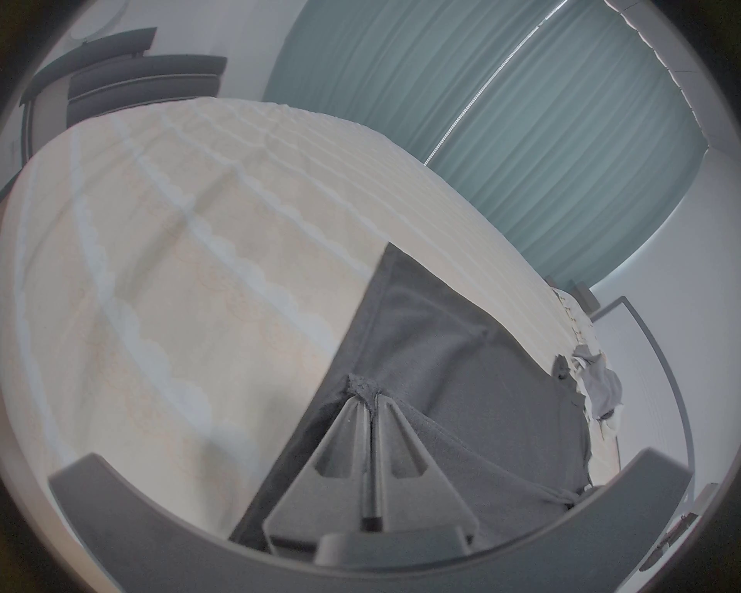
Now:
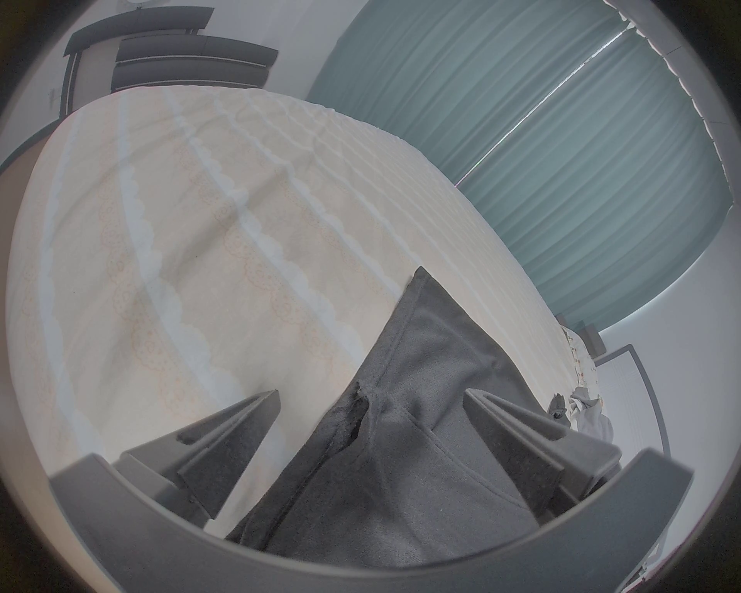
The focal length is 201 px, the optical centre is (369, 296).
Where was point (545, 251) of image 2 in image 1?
[523, 215]
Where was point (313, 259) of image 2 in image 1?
[269, 252]
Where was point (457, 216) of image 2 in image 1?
[429, 191]
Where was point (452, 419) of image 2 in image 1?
[447, 399]
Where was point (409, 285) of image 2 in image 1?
[379, 264]
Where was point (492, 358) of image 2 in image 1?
[483, 328]
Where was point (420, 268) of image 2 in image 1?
[389, 244]
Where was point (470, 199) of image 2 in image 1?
[441, 174]
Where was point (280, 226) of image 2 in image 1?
[232, 225]
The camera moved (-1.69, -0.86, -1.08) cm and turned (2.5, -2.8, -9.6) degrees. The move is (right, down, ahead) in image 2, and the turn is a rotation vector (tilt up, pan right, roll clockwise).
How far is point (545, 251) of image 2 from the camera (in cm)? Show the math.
Match in image 1: (523, 215)
Lens distortion: too large to triangulate
Depth by eye ≈ 110.3 cm
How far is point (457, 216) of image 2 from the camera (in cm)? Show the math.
Match in image 1: (429, 191)
Lens distortion: too large to triangulate
Depth by eye ≈ 55.3 cm
